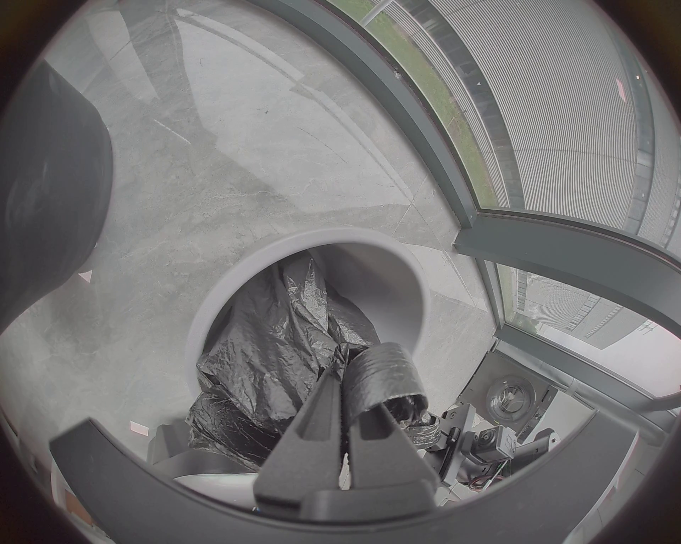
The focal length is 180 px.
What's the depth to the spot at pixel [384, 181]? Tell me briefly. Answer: Close to 37.8 centimetres.
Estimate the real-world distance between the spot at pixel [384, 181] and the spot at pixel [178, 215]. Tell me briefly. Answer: Just about 40.2 centimetres.
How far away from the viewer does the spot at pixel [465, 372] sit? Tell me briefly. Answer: That's 121.7 centimetres.
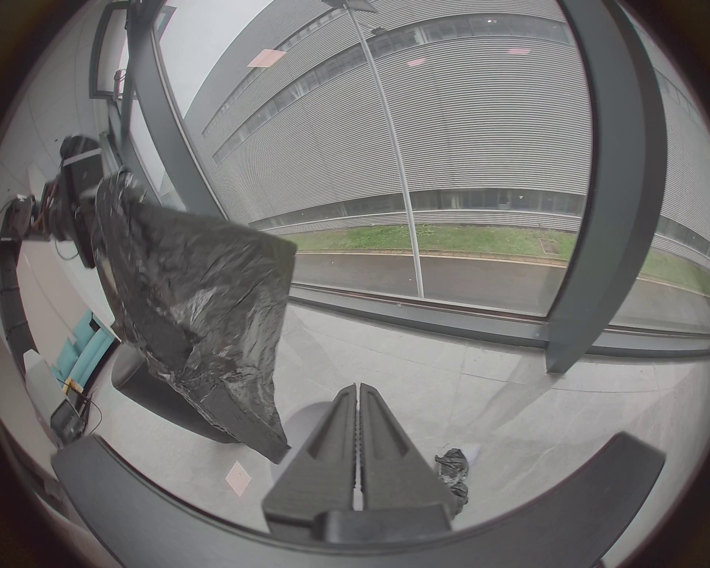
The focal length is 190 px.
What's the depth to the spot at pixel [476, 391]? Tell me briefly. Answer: Close to 41.5 centimetres.
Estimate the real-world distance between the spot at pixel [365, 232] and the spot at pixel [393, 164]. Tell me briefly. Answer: Just about 23.1 centimetres.
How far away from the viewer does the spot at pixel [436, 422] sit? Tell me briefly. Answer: That's 40.0 centimetres.
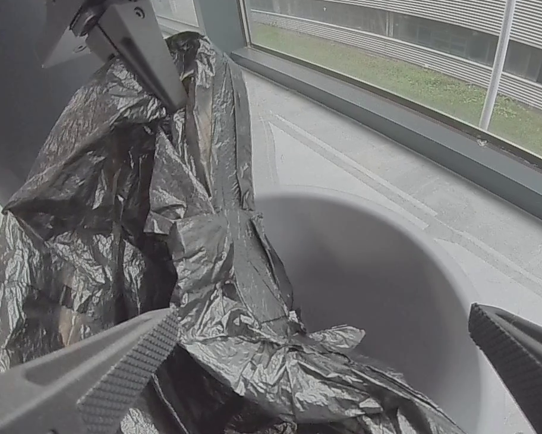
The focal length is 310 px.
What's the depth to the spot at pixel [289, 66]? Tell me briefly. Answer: Close to 81.4 centimetres.
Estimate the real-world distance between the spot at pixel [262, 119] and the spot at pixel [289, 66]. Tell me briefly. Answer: Just about 23.0 centimetres.
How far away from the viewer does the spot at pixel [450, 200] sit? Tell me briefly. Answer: That's 45.7 centimetres.
